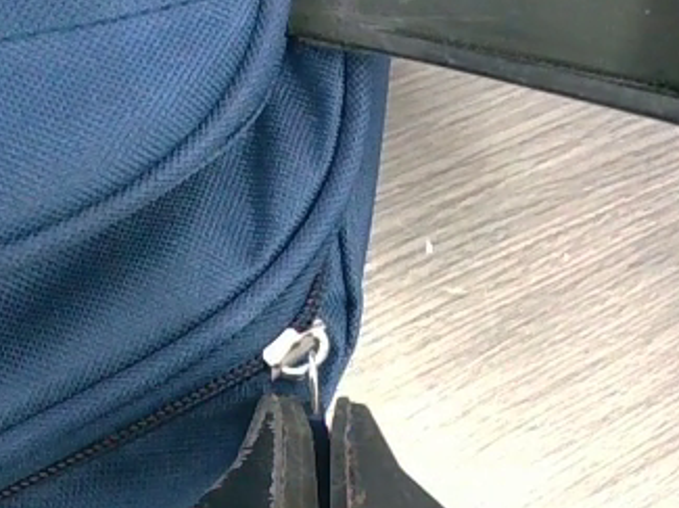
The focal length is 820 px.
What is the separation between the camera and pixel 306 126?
150mm

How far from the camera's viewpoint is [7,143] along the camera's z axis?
12.3 cm

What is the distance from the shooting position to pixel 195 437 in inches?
5.86

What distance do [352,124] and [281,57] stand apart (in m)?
0.018

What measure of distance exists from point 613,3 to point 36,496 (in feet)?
0.406

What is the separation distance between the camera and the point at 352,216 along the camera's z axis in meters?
0.159

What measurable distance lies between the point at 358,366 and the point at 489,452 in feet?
0.169

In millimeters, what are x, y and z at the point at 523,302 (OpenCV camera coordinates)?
(59, 16, 262)

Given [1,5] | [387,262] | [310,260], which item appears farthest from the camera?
[387,262]

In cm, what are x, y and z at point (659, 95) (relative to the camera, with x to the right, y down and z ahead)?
(4.5, -2.2, 11.8)

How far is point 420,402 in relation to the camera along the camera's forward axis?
0.807 ft

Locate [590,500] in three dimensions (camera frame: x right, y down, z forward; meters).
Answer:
(0.082, 0.081, 0.262)

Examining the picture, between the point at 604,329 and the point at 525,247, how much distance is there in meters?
0.040

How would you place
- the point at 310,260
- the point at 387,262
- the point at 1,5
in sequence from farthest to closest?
the point at 387,262 > the point at 310,260 > the point at 1,5

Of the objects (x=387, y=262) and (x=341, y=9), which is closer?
(x=341, y=9)

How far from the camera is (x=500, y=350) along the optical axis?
0.257 metres

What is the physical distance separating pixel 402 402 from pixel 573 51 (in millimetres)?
138

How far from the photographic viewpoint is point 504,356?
257 mm

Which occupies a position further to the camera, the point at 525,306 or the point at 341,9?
the point at 525,306

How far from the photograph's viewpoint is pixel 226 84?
0.137 metres

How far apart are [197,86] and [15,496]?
0.076 metres

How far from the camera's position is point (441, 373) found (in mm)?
249

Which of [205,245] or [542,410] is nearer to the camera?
[205,245]
